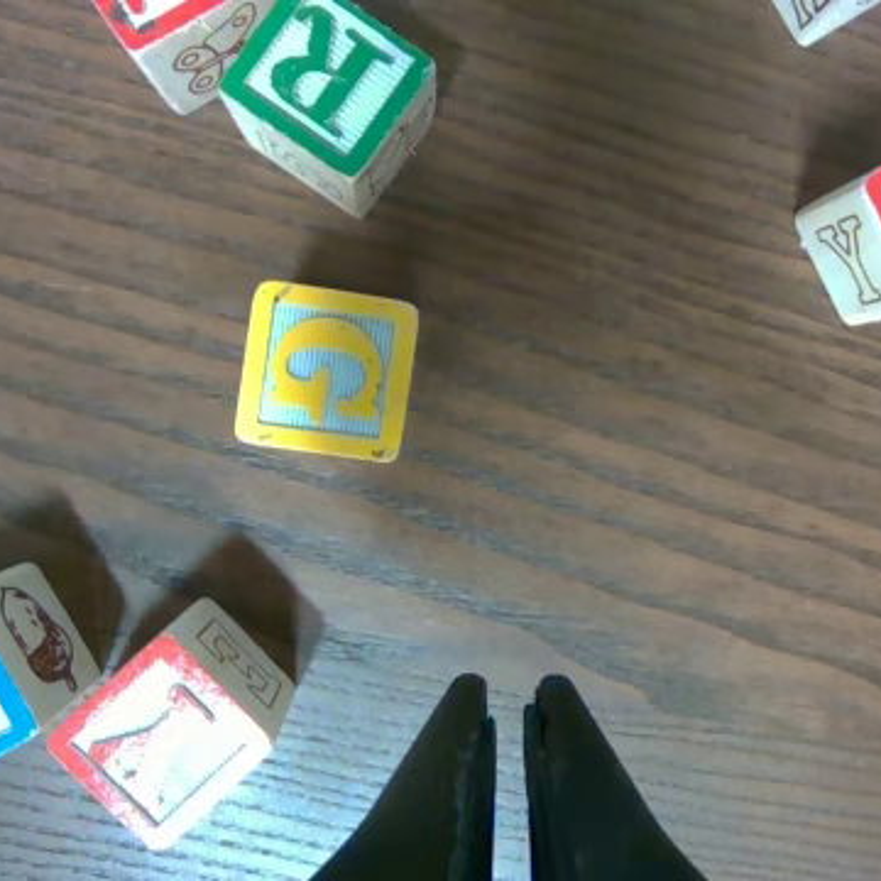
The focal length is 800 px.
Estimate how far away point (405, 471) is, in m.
0.178
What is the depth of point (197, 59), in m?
0.152
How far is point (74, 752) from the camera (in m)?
0.142
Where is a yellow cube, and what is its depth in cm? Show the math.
Position in the image: (331, 338)
Endpoints: (246, 360), (409, 383)
Apparent size = sqrt((409 - 246)^2 + (383 - 360)^2) = 165 px
Real size ≈ 3.0 cm
Distance from the camera = focal length * real size / apparent size = 800 * 3.0 / 165 = 14.5 cm
